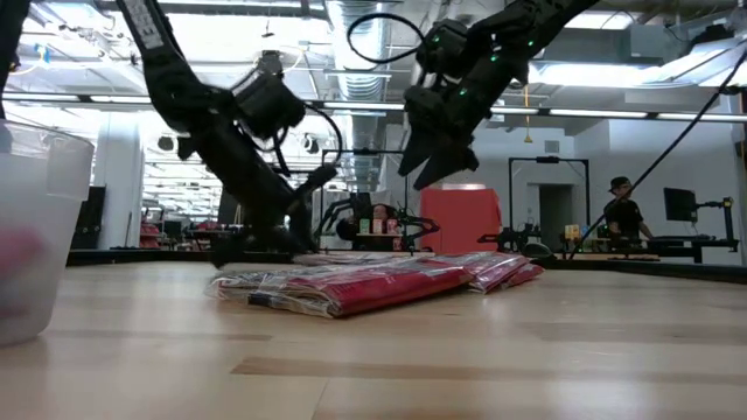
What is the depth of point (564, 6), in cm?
47.4
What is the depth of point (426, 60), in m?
0.548
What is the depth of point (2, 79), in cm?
40.8
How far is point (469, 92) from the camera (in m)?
0.497
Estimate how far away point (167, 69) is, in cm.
41.9
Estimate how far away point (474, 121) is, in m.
0.507
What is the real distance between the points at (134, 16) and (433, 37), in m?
0.366
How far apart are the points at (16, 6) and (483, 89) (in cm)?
53.4
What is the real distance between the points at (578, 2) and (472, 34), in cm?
13.1
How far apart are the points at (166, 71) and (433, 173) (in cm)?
35.5
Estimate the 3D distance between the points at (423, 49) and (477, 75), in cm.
9.4
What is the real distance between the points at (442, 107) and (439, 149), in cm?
12.9
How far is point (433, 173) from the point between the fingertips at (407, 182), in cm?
4.6
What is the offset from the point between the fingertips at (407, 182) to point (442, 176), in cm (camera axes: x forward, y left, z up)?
1.6, -5.2, 1.0
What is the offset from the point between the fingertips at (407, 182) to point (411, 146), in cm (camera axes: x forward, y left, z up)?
-3.4, -0.2, 4.5
